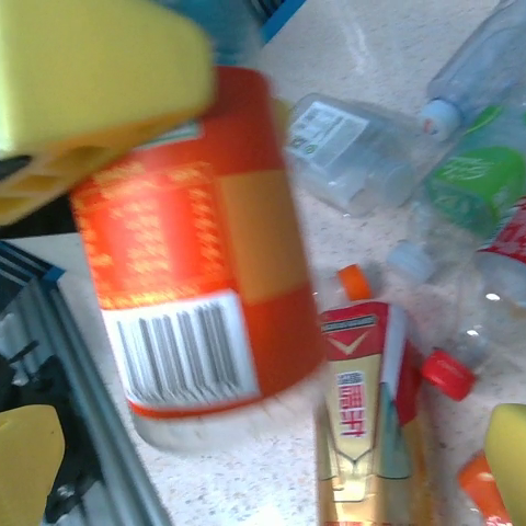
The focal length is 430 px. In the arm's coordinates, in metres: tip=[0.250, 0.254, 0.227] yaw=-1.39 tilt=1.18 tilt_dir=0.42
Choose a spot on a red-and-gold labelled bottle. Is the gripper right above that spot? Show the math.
Red-and-gold labelled bottle: pixel (374, 439)
Where the gripper would land: below the picture
Gap right in the picture ≈ -0.026 m
Gap up in the picture ≈ 0.038 m
Picture right, in the arm's axes = (cos(yaw), sin(yaw)) = (cos(-1.39), sin(-1.39)) = (0.180, -0.984)
Picture up, in the arm's axes = (-sin(yaw), cos(yaw)) = (0.984, 0.180)
Move = gap right * picture right + gap up * picture up = -0.026 * (0.180, -0.984) + 0.038 * (0.984, 0.180) = (0.033, 0.032) m
Target = tip + move = (0.250, 0.254) + (0.033, 0.032) = (0.283, 0.286) m
Distance to move = sqrt(0.033^2 + 0.032^2) = 0.046 m
Lined up (within 0.02 m)? 0.046 >= 0.02, so no
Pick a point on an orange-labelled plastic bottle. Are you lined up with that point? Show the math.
Orange-labelled plastic bottle: pixel (199, 252)
Where the gripper would land: below the picture
Gap right in the picture ≈ -0.001 m
Gap up in the picture ≈ 0.031 m
Picture right, in the arm's axes = (cos(yaw), sin(yaw)) = (cos(-1.39), sin(-1.39)) = (0.180, -0.984)
Picture up, in the arm's axes = (-sin(yaw), cos(yaw)) = (0.984, 0.180)
Move = gap right * picture right + gap up * picture up = -0.001 * (0.180, -0.984) + 0.031 * (0.984, 0.180) = (0.030, 0.007) m
Target = tip + move = (0.250, 0.254) + (0.030, 0.007) = (0.280, 0.261) m
Distance to move = sqrt(0.030^2 + 0.007^2) = 0.031 m
Lined up (within 0.02 m)? 0.031 >= 0.02, so no
